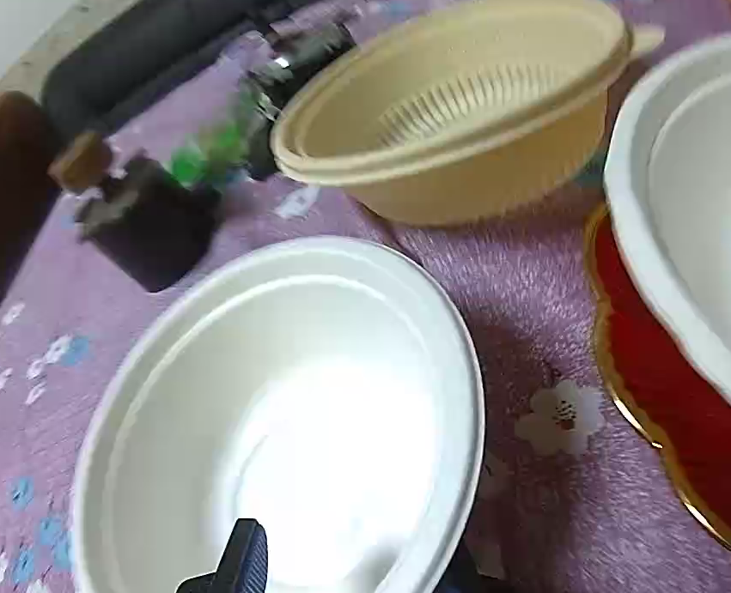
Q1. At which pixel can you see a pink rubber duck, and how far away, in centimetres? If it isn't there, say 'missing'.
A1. missing

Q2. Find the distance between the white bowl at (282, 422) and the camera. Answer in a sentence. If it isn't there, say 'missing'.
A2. The camera is separated from the white bowl at (282, 422) by 17.2 centimeters.

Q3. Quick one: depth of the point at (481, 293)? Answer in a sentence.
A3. From where the picture was taken, the point at (481, 293) is about 17.4 centimeters away.

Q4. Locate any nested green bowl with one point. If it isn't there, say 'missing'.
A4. missing

